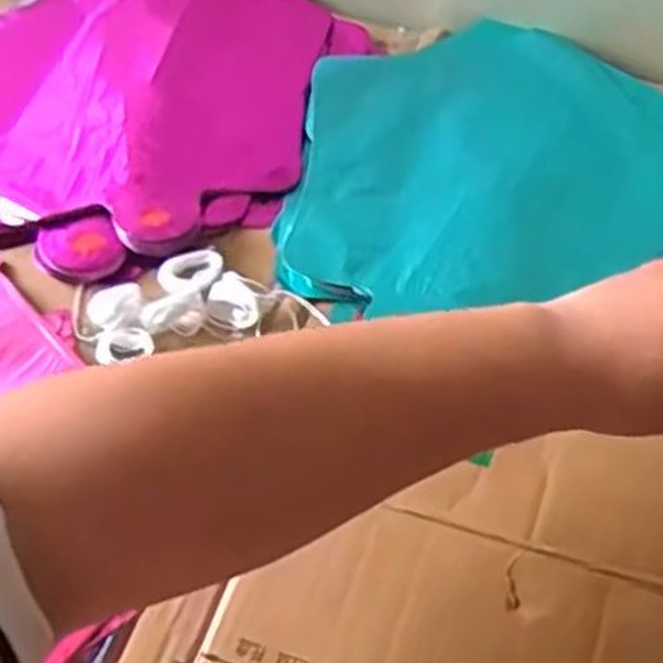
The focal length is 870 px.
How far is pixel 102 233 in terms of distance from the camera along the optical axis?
48.5 centimetres

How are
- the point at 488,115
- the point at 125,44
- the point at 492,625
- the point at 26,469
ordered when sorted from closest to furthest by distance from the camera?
the point at 26,469 → the point at 492,625 → the point at 488,115 → the point at 125,44

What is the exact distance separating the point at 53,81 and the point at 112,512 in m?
0.371

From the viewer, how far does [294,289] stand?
46.7 centimetres

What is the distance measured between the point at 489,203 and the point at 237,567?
10.56 inches

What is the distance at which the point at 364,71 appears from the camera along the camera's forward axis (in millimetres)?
552

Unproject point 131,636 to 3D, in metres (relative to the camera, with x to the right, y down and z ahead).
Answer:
(-0.084, 0.130, 0.373)

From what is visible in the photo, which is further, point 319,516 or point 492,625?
point 492,625

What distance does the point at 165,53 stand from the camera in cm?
57.3

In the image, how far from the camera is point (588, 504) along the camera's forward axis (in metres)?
0.381

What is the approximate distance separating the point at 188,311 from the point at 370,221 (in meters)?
0.109

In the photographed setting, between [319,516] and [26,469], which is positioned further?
[319,516]

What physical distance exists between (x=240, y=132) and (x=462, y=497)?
0.256 meters

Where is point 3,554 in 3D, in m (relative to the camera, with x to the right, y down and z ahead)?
(-0.081, 0.056, 0.225)

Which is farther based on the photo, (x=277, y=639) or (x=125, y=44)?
(x=125, y=44)

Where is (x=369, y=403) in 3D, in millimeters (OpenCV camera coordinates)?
(13, 25, 295)

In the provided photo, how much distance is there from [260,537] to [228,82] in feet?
1.121

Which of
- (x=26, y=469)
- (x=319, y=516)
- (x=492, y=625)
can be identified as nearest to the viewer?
(x=26, y=469)

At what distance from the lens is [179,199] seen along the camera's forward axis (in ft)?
1.615

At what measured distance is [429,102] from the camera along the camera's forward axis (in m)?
0.534

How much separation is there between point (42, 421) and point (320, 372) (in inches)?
3.34

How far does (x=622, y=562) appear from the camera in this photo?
364 millimetres

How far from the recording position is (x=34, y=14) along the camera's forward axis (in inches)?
24.04
